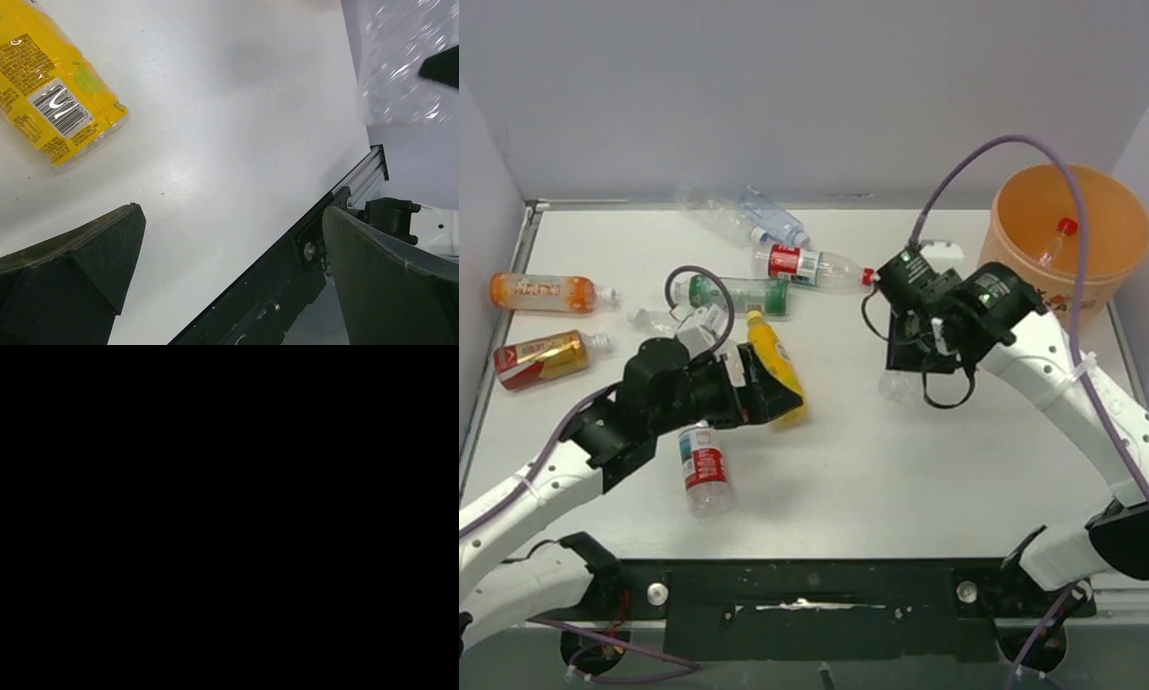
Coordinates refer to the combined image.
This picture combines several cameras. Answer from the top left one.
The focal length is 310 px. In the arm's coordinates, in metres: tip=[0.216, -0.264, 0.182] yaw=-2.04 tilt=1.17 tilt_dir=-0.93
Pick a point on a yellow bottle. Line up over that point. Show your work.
Yellow bottle: at (34, 86)
Where the gripper would land: (94, 206)
Gap right in the picture ~ -0.063 m
Gap up in the picture ~ 0.073 m
Picture right, in the arm's axes = (cos(yaw), sin(yaw)) = (cos(-2.04), sin(-2.04)) = (-0.452, -0.892)
Picture up, in the arm's axes = (-sin(yaw), cos(yaw)) = (0.892, -0.452)
Move = gap right * picture right + gap up * picture up = -0.063 * (-0.452, -0.892) + 0.073 * (0.892, -0.452) = (0.094, 0.023) m
Goal = tip + move = (0.216, -0.264) + (0.094, 0.023) = (0.310, -0.241) m
Distance to move = sqrt(0.094**2 + 0.023**2) = 0.097 m
Already lined up (within 0.02 m)? 0.097 >= 0.02, so no
